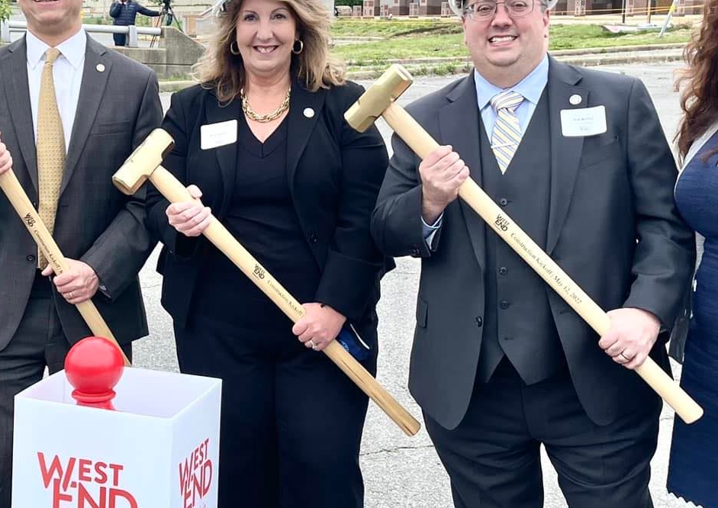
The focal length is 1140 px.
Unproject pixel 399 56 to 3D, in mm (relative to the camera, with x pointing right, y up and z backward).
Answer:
(979, 5043, -29571)

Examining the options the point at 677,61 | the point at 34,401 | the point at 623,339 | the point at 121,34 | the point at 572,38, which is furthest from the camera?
the point at 572,38

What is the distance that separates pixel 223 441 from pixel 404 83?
1.21m

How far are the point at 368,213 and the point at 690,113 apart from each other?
3.05ft

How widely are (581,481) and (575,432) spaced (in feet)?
0.45

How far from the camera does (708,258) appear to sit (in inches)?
125

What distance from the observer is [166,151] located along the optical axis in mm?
3456

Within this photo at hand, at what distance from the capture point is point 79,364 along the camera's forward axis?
2.47 meters

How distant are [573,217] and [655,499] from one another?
2.27 meters

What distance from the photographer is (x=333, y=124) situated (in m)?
3.45

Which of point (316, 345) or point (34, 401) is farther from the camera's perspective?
point (316, 345)

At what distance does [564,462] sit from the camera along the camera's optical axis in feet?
10.7

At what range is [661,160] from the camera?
320 centimetres

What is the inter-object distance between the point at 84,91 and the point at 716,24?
182cm

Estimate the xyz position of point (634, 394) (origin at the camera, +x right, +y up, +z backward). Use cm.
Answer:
(74, -39, -325)

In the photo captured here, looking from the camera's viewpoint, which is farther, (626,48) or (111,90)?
(626,48)

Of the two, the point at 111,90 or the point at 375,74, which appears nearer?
the point at 111,90

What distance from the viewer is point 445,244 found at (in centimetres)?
328

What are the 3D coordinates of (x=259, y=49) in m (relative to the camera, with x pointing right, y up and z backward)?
(-0.30, 0.60, -3.36)

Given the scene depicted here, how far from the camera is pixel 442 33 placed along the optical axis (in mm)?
42319

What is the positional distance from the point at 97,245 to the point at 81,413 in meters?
1.08

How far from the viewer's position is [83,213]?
348 centimetres

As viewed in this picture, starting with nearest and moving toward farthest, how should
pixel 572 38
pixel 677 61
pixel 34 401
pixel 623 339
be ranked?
pixel 34 401, pixel 623 339, pixel 677 61, pixel 572 38
